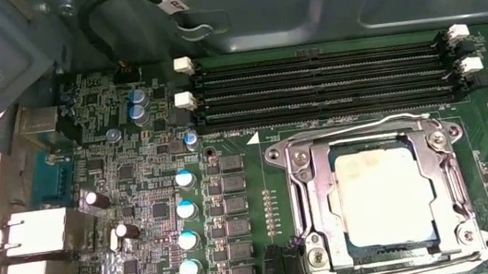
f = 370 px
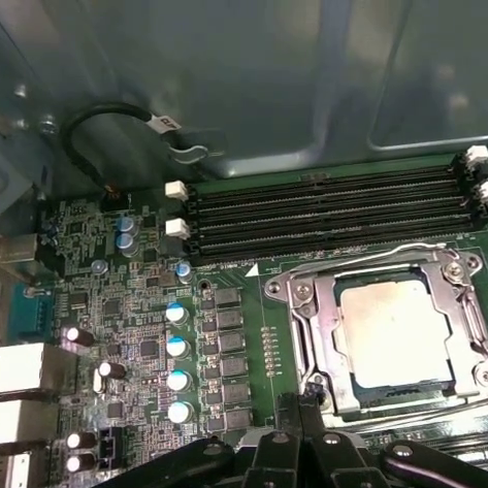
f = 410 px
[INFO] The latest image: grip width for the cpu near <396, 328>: 4.9 centimetres
